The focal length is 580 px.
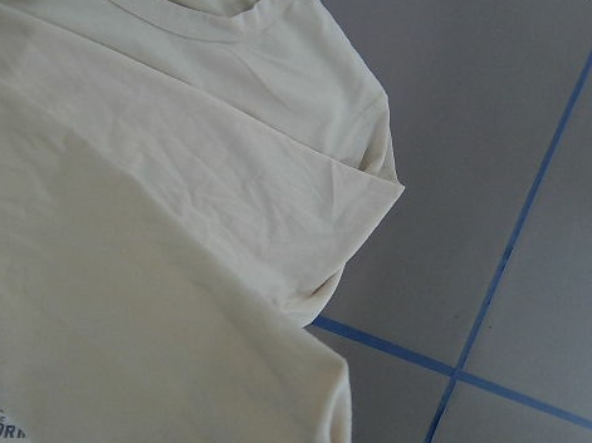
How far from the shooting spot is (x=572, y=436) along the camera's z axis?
2.418 feet

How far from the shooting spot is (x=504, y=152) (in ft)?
1.885

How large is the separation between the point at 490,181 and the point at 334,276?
0.660 feet

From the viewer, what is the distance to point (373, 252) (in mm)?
503

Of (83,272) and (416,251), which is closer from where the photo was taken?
(83,272)

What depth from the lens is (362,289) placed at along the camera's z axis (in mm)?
502

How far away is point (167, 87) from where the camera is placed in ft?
1.232

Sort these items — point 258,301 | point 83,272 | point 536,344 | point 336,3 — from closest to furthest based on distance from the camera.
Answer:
point 258,301 → point 83,272 → point 336,3 → point 536,344

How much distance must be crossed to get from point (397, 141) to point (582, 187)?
0.279 m

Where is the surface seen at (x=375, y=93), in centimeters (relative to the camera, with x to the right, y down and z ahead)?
(6.3, -10.3, 47.3)

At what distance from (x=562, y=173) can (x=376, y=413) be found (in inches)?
12.65

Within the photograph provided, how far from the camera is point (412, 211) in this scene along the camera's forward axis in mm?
520

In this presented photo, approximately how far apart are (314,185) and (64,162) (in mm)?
238

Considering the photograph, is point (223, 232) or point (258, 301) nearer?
point (258, 301)

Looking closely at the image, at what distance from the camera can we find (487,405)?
2.057ft

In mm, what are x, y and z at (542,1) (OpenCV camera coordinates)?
(234, -209, 568)

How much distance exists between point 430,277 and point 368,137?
0.153 meters

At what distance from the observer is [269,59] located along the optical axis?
416 millimetres

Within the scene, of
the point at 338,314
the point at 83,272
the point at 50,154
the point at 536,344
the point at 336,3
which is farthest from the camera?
the point at 536,344

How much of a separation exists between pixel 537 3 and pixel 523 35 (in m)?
0.035

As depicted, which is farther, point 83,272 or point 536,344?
point 536,344

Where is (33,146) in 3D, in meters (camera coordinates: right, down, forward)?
(-0.115, -0.033, 0.251)

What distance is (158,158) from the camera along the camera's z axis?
1.250ft
